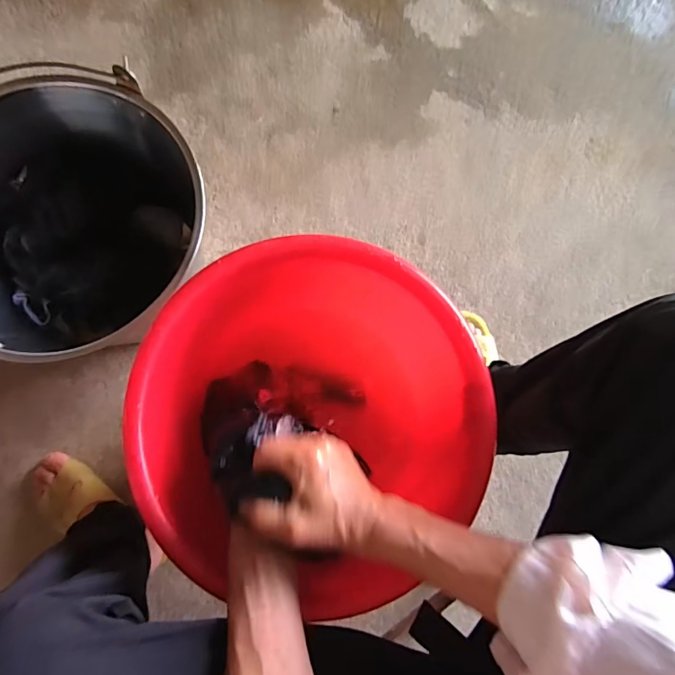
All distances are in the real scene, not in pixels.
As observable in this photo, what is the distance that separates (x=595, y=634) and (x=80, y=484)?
69.3 cm

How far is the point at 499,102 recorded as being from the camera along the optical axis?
0.89m

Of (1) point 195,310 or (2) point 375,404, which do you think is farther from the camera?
(2) point 375,404

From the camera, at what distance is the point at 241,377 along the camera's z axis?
605 millimetres

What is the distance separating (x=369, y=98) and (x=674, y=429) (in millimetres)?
773

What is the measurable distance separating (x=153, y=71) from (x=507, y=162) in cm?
68.1

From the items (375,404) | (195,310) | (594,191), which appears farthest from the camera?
(594,191)

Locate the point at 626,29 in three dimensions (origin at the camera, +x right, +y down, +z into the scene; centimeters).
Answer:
(58.5, -62.4, 93.2)

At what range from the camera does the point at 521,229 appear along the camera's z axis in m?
0.87

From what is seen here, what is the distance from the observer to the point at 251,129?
849mm

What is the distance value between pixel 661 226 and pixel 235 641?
39.36 inches

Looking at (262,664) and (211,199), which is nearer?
(262,664)

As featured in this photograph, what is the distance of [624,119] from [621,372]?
2.556 feet

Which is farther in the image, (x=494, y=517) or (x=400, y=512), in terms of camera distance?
(x=494, y=517)

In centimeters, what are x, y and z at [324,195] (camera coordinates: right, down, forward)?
(-2.3, -26.0, 84.3)

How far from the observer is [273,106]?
0.86 m

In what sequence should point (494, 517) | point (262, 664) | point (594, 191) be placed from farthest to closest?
point (594, 191)
point (494, 517)
point (262, 664)

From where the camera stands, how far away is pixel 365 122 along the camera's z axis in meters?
0.87

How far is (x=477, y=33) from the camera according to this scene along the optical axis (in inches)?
35.48

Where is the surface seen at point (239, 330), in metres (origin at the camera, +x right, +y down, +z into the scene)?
(-0.134, -0.010, 0.632)

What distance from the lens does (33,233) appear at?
60.7cm

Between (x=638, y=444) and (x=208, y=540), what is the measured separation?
397 millimetres

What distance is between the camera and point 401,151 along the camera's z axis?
0.86 metres
